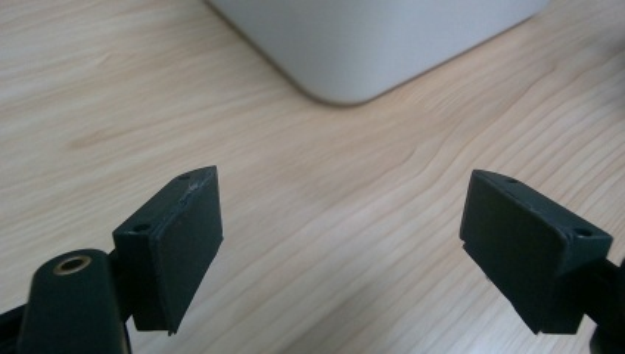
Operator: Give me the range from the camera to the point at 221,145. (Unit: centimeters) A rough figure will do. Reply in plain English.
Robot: From the viewpoint of this photo, the point at 221,145 is 17 cm away.
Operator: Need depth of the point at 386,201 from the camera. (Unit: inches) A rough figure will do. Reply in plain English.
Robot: The distance between the lens and the point at 386,201 is 6 in.
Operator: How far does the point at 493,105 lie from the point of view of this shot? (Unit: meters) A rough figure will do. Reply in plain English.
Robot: Seen from the camera, the point at 493,105 lies at a depth of 0.21 m.
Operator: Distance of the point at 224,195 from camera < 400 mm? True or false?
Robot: true
